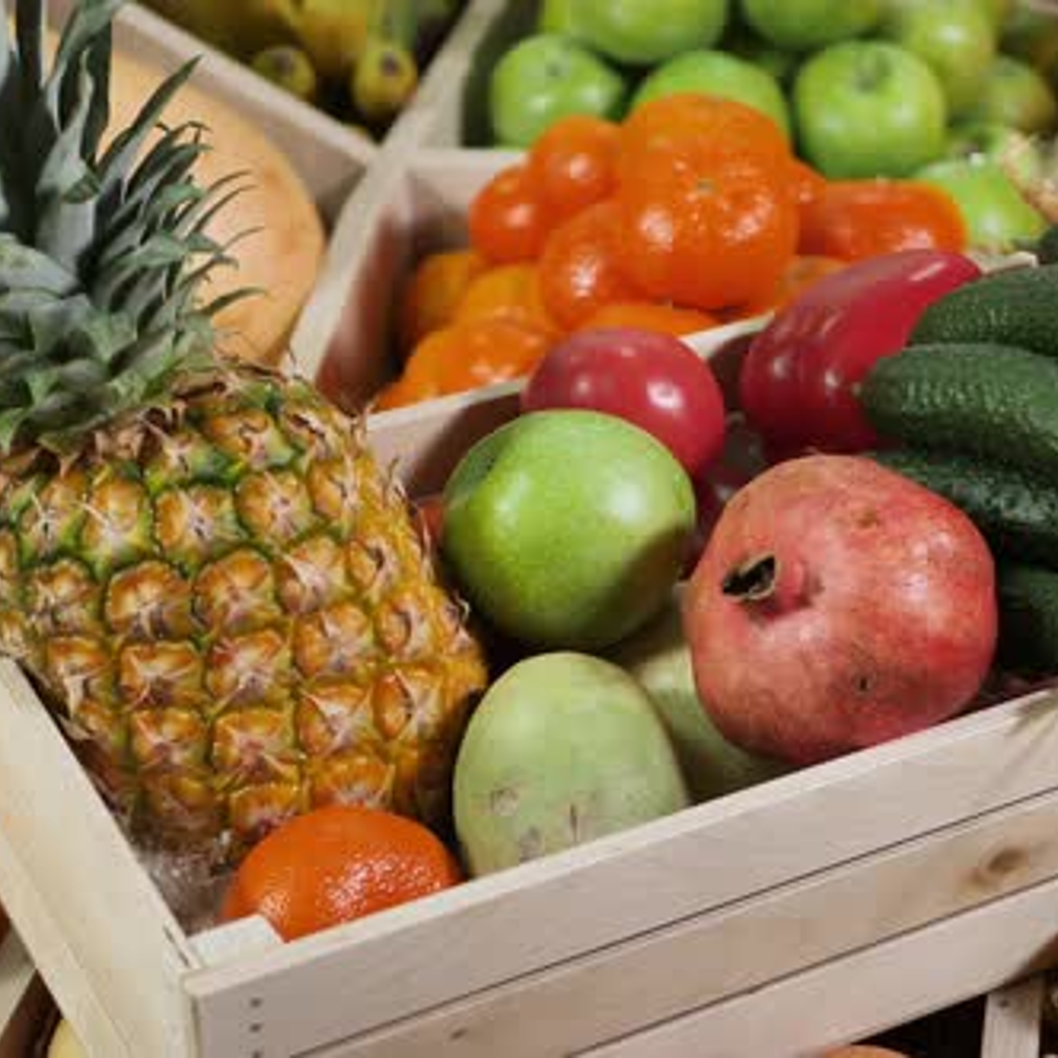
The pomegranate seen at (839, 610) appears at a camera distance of 0.85m.
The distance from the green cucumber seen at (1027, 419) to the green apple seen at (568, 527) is 0.14m.
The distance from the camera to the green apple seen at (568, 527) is 0.93m.
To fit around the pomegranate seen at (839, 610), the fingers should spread 0.09m.
